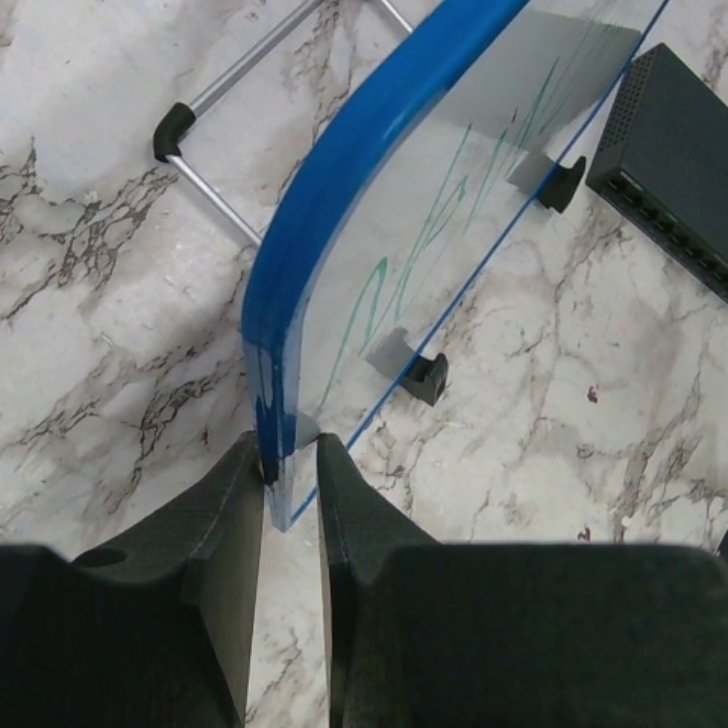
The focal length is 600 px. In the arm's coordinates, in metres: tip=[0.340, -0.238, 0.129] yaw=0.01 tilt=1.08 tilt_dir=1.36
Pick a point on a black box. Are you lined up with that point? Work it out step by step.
Black box: pixel (678, 163)
Spot straight below the gripper: (201, 456)
Offset right in the picture ≈ 0.272 m
Offset up in the picture ≈ 0.174 m
Picture right, in the arm's axes = (cos(yaw), sin(yaw)) = (cos(0.01), sin(0.01)) = (1.000, 0.010)
Picture up, in the arm's axes = (-sin(yaw), cos(yaw)) = (-0.010, 1.000)
Move = offset right × picture right + offset up × picture up = 0.272 × (1.000, 0.010) + 0.174 × (-0.010, 1.000) = (0.270, 0.177) m
Goal = tip + move = (0.340, -0.238) + (0.270, 0.177) = (0.610, -0.061) m
Distance to move = √(0.270² + 0.177²) = 0.323 m
Lined up (within 0.02 m)? 0.323 ≥ 0.02, so no
